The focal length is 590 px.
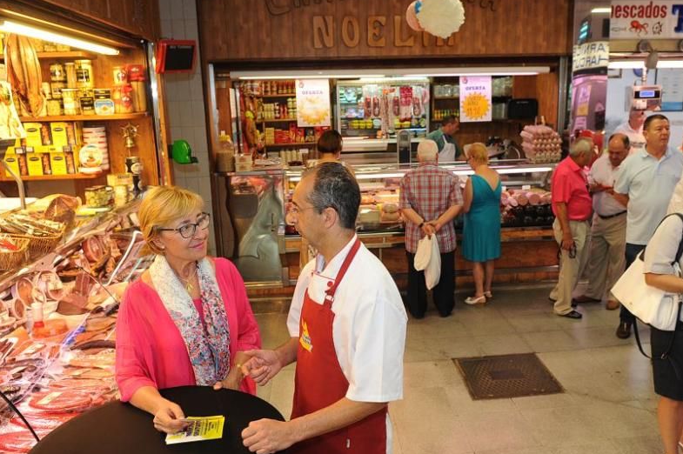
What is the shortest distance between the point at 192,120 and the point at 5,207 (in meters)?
3.51

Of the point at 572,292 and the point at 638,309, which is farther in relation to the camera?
the point at 572,292

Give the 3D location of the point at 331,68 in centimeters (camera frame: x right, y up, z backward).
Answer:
(-12, 199, -749)

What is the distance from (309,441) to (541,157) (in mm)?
5888

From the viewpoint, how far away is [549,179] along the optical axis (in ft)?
23.1

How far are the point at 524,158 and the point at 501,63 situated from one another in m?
1.33

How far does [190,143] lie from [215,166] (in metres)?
0.40

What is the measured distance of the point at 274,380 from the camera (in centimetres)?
482

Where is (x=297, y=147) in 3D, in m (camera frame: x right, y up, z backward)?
(-0.70, 1.26, -9.53)

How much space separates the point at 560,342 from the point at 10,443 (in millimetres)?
4462

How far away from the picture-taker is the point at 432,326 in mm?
5934

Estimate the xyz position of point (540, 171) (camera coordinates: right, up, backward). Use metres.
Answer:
(2.41, 0.67, -7.06)

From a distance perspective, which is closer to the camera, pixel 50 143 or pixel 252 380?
pixel 252 380

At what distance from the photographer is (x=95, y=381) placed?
2.94 m

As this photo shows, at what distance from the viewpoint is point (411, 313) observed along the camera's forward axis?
20.6ft

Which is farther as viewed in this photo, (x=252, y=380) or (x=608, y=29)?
(x=608, y=29)

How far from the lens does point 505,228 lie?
6.83m

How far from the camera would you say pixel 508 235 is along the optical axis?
6.81 meters

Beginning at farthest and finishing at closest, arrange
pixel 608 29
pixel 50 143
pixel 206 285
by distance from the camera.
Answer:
pixel 608 29, pixel 50 143, pixel 206 285

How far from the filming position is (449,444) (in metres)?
3.83

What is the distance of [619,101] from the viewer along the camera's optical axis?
10.5 m

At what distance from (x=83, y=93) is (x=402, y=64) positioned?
152 inches

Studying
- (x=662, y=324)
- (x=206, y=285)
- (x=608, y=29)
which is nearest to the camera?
(x=206, y=285)
